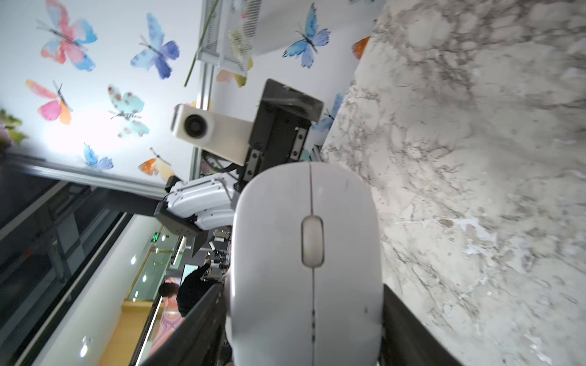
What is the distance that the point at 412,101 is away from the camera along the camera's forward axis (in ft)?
1.157

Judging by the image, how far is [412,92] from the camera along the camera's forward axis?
14.05 inches

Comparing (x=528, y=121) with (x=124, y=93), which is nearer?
(x=528, y=121)

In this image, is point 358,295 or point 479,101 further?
point 479,101

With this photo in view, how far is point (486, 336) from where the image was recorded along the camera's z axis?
0.203m

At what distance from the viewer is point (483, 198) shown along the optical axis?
0.227 m

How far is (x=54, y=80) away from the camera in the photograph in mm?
563

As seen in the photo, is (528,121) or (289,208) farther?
(528,121)

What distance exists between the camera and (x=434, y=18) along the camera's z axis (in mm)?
344

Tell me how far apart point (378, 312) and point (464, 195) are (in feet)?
0.813

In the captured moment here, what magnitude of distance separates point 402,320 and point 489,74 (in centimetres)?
31.2

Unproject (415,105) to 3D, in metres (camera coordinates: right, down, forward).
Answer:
(0.204, -0.119, 0.346)

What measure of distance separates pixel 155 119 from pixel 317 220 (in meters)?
0.748

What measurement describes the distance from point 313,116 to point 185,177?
2.272 feet

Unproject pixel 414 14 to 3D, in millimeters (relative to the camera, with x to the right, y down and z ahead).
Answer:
(229, -299, 391)

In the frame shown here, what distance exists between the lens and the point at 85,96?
0.589 m

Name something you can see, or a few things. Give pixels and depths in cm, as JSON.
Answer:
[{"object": "white mouse", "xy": [307, 253], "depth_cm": 7.2}]

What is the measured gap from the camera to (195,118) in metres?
0.188
